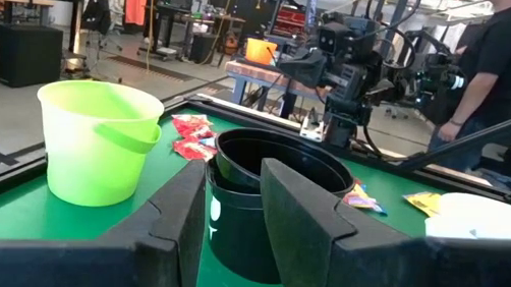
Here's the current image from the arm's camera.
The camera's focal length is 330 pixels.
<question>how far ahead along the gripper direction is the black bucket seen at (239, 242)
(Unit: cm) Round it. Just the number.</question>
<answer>16</answer>
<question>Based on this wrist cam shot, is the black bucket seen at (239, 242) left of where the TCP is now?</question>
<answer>no</answer>
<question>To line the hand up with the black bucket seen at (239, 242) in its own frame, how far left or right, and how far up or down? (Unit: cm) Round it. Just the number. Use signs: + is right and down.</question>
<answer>[2, 16]</answer>
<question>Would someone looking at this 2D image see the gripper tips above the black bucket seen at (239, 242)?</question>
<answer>yes</answer>
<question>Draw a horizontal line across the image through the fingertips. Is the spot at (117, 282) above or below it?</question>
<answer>below</answer>
